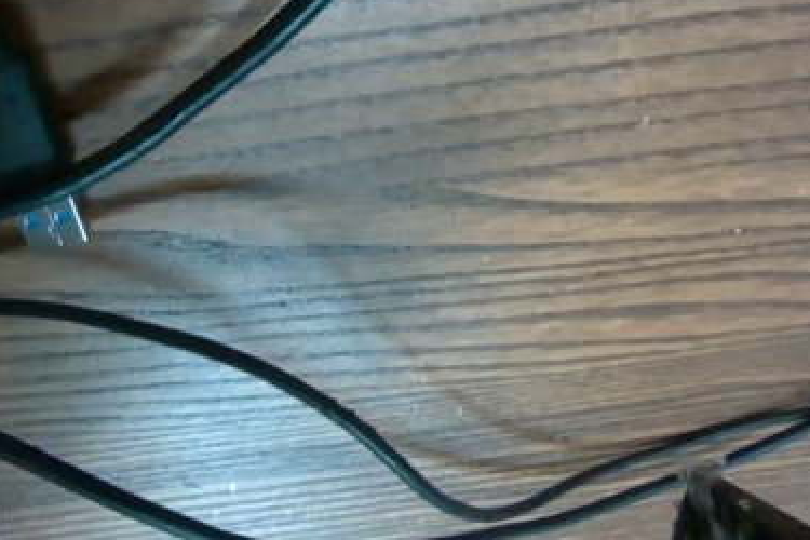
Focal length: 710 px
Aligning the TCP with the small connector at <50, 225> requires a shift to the left.
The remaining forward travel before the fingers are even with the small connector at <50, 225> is 5.6 cm.
